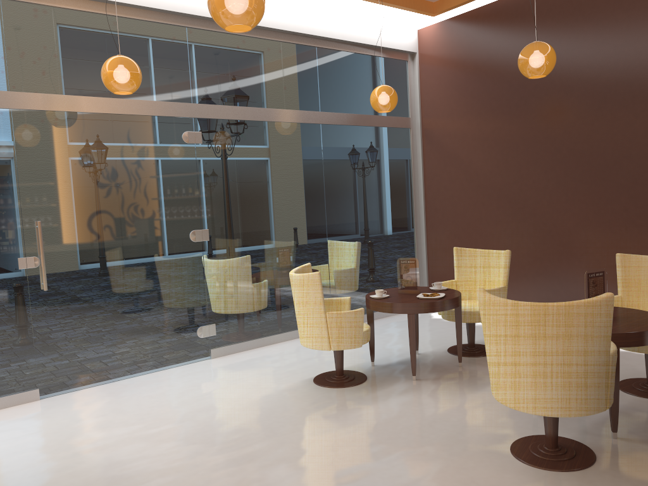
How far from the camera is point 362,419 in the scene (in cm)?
404

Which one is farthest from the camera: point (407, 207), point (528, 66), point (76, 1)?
point (407, 207)

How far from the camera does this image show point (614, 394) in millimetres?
3477

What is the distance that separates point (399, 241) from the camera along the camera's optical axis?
756 cm

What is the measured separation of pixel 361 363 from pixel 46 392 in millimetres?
2842

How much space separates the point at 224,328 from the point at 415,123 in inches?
151

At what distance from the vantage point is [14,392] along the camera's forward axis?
4760 millimetres

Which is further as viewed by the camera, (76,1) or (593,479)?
(76,1)

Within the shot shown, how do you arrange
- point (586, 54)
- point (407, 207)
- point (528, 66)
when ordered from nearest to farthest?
point (528, 66)
point (586, 54)
point (407, 207)

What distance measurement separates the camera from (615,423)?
3.50m

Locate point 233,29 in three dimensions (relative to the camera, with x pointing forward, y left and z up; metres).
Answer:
(3.01, 0.49, 1.14)

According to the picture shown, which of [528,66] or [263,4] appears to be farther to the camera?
[528,66]

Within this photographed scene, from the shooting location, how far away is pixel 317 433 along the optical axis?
3843 millimetres

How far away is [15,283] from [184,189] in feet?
5.73

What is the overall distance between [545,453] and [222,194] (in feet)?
12.9

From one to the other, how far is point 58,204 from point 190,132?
146 centimetres

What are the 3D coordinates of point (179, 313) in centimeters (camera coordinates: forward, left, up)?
(566, 146, -71)

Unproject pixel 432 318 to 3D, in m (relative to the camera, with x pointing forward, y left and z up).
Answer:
(7.20, -1.39, -0.97)

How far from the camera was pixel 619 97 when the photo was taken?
5491 mm

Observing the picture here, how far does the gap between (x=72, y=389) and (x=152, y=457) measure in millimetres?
1834

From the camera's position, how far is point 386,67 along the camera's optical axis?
7.33 m

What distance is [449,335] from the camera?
6312 millimetres

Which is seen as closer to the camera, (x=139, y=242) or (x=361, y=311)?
(x=361, y=311)
